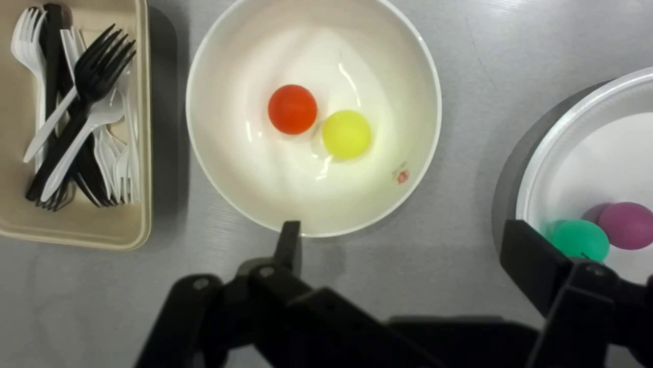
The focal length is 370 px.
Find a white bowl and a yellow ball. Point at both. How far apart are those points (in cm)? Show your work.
White bowl: at (229, 128), depth ≈ 30.6 cm
Yellow ball: at (346, 134), depth ≈ 29.3 cm
Offset in the image plane ≈ 9.5 cm
Depth offset = 30.6 − 29.3 = 1.3 cm
Straight-line distance = √(offset in the image plane² + depth offset²) = √(9.5² + 1.3²) = 9.6 cm
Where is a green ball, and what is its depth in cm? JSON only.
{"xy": [581, 240], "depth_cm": 30.7}
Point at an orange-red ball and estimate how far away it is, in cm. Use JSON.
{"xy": [292, 109], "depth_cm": 29.0}
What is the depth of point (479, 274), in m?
0.354
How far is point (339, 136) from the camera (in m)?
0.295
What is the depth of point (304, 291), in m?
0.102
